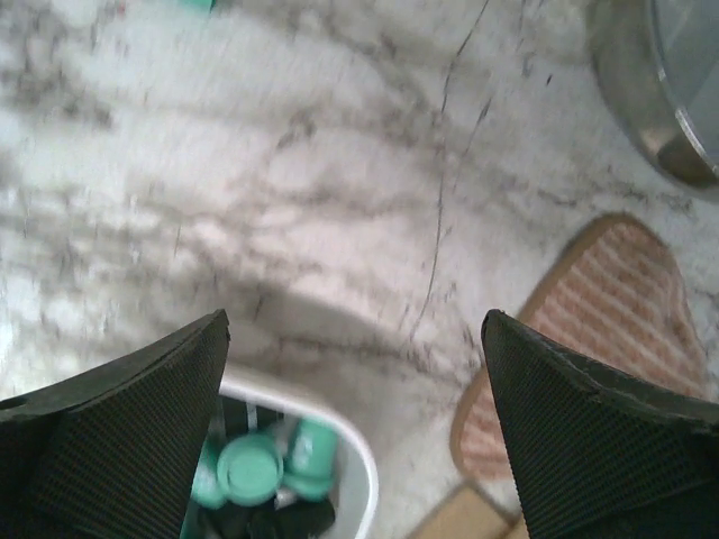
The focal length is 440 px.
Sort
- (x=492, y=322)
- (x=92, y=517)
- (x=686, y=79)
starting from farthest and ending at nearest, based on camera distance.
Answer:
(x=686, y=79)
(x=492, y=322)
(x=92, y=517)

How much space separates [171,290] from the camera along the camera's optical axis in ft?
0.90

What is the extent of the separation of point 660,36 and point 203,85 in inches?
10.25

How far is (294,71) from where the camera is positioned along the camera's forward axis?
277 mm

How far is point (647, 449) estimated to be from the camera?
64 millimetres

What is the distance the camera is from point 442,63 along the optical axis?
292 mm

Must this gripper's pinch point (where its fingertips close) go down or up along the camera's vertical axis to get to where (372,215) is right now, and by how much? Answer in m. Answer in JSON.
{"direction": "up", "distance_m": 0.056}

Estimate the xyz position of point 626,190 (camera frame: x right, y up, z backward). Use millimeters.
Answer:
(192, 60, -319)

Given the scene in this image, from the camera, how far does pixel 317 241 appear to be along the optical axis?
287mm

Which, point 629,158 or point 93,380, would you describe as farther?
point 629,158

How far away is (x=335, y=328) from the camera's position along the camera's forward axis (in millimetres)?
293

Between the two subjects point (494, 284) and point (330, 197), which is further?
point (494, 284)

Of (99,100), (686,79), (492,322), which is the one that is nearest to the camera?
(492,322)

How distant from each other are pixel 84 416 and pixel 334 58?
0.27 m

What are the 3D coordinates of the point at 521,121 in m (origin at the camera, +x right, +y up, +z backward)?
(0.110, 0.104, -0.303)

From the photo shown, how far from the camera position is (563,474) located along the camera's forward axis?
90 mm

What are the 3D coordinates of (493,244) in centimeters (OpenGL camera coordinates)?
(9.1, 1.9, -30.6)

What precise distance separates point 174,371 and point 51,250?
216 millimetres

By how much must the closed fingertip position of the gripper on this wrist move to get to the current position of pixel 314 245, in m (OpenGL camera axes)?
(-0.026, 0.035, -0.138)

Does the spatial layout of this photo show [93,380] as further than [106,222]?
No

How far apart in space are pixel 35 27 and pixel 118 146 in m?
0.08

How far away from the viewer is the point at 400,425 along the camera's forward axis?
305mm

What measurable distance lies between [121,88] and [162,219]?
0.267 feet

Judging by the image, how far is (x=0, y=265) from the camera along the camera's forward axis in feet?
0.85

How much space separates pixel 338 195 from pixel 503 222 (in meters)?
0.12

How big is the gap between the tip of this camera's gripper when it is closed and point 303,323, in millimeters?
145

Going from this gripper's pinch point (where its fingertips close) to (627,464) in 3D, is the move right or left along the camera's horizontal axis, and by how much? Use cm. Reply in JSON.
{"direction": "right", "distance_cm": 4.8}
